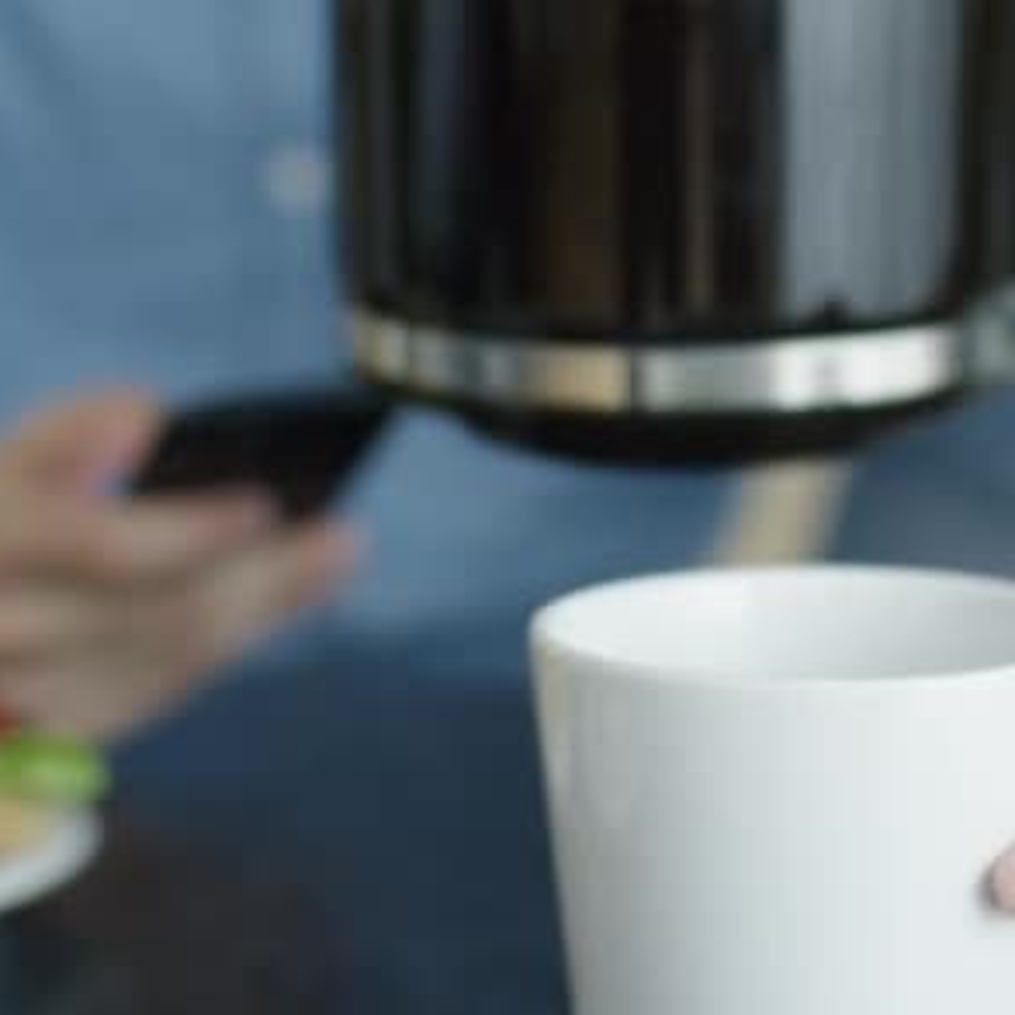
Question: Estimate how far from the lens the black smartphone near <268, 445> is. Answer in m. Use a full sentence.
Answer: By my estimate, the black smartphone near <268, 445> is 1.32 m from the camera.

